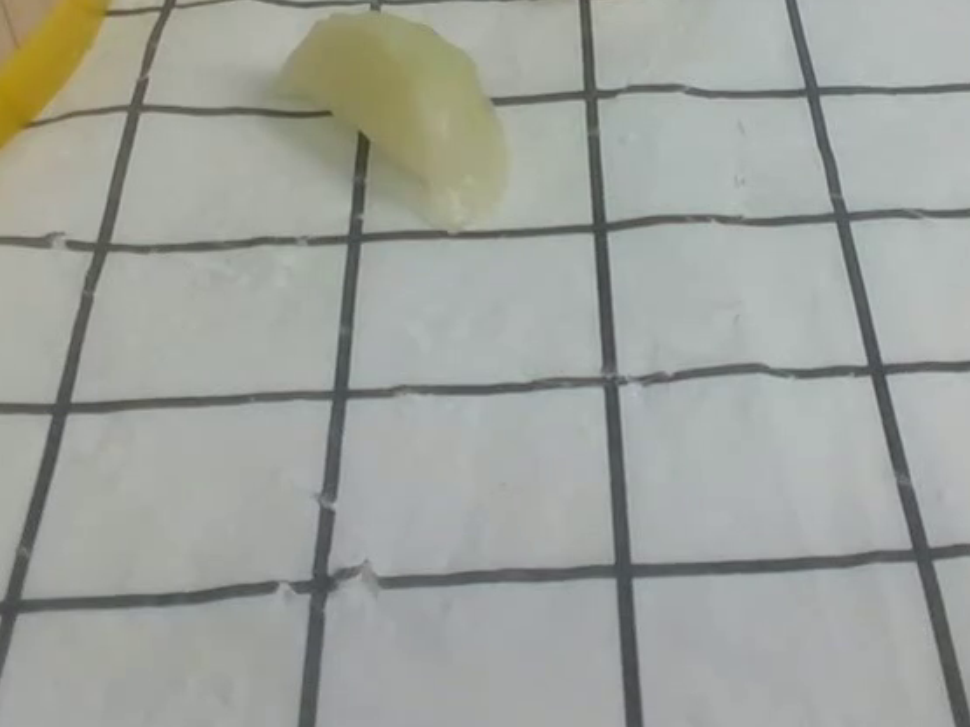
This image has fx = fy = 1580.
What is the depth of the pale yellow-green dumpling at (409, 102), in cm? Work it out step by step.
Actual span ≈ 5.1 cm
Opposite edges: (320, 22), (504, 186)
Span in the image = √((504 − 320)² + (186 − 22)²) = 246 px
Distance from the camera = focal length × actual span / span in the image = 1580 × 5.1 / 246 = 32.8 cm
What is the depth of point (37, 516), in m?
0.265
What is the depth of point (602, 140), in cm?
33.2
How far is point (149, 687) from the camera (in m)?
0.241
